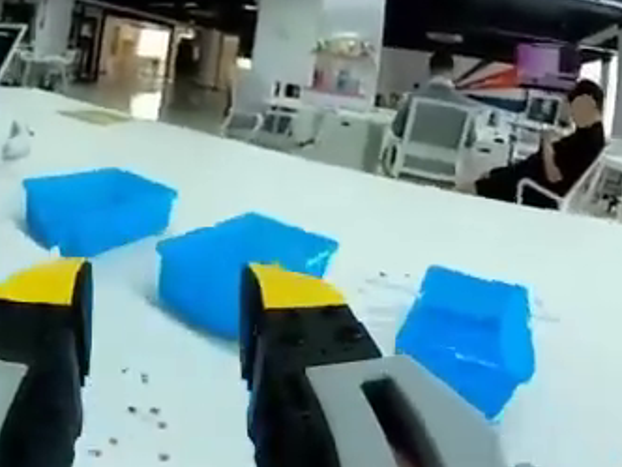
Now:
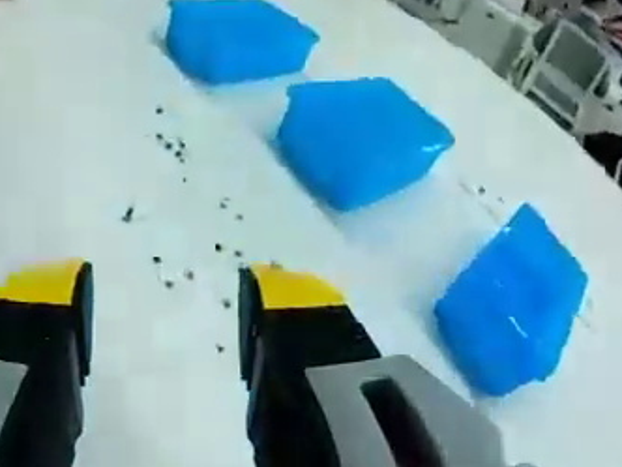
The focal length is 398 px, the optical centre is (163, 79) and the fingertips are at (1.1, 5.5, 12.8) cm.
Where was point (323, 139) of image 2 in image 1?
[205, 284]
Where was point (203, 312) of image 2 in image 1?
[135, 466]
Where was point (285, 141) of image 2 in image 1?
[168, 296]
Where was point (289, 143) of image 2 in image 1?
[172, 297]
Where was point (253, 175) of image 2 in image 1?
[146, 335]
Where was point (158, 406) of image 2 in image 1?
out of view
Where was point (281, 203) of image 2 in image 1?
[182, 355]
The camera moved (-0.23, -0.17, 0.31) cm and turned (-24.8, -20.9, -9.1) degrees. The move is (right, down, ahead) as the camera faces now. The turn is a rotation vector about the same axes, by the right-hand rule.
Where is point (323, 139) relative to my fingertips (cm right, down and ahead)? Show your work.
Match in image 1: (205, 284)
Lens distortion: too large to triangulate
Depth by eye ≈ 30.8 cm
Right of the camera ≈ 13.3 cm
Down from the camera ≈ 5.0 cm
Offset = (right, down, depth) - fingertips = (13.3, 5.0, 30.8) - (1.1, 5.5, 12.8) = (12.2, -0.5, 18.0) cm
Between the fingers? no
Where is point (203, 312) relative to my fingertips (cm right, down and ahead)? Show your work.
Match in image 1: (135, 466)
Lens distortion: too large to triangulate
Depth by eye ≈ 20.6 cm
Right of the camera ≈ 2.4 cm
Down from the camera ≈ 13.8 cm
Offset = (right, down, depth) - fingertips = (2.4, 13.8, 20.6) - (1.1, 5.5, 12.8) = (1.3, 8.3, 7.8) cm
Between the fingers? no
